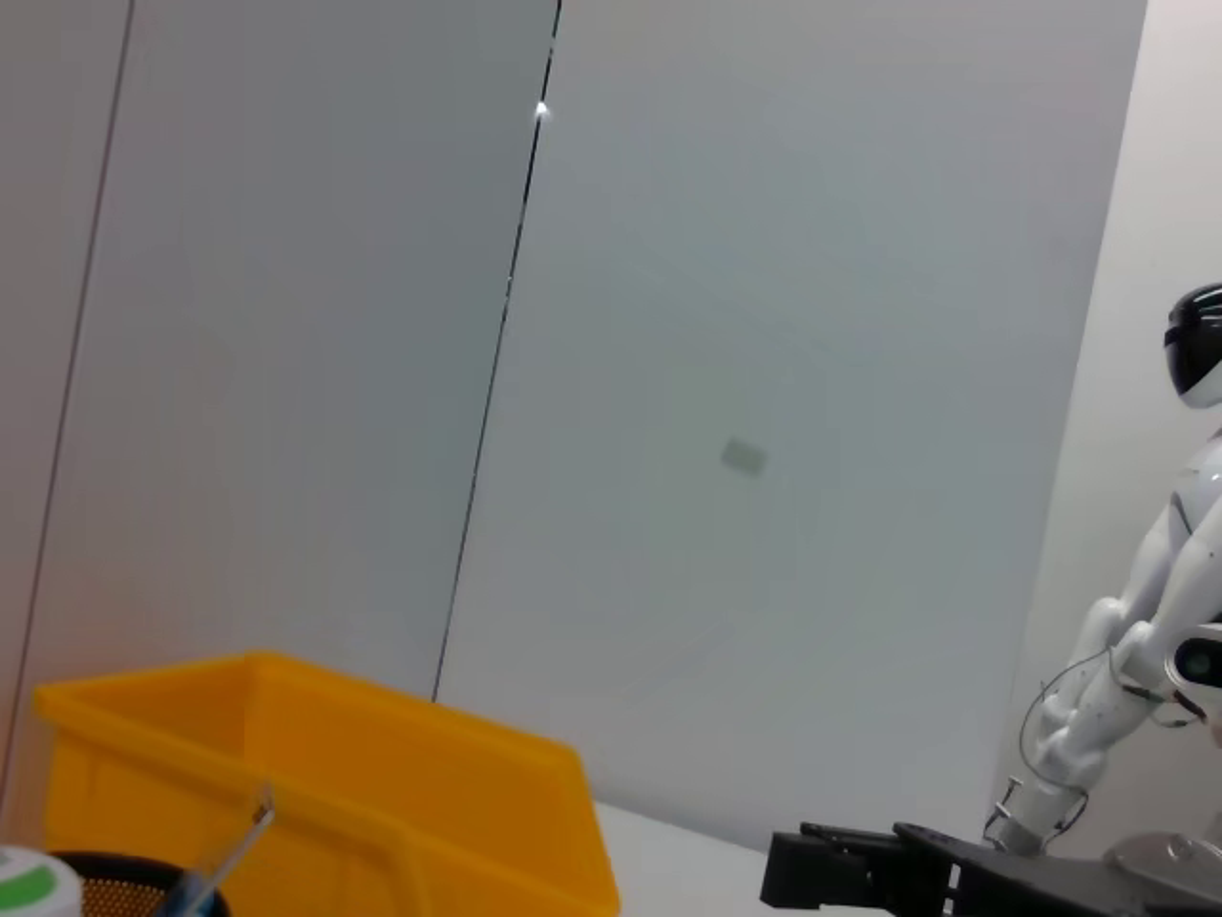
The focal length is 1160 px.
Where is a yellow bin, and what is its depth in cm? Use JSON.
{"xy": [327, 767], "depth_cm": 57.0}
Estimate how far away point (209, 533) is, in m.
0.595
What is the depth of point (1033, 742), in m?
2.030
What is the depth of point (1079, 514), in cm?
242.3
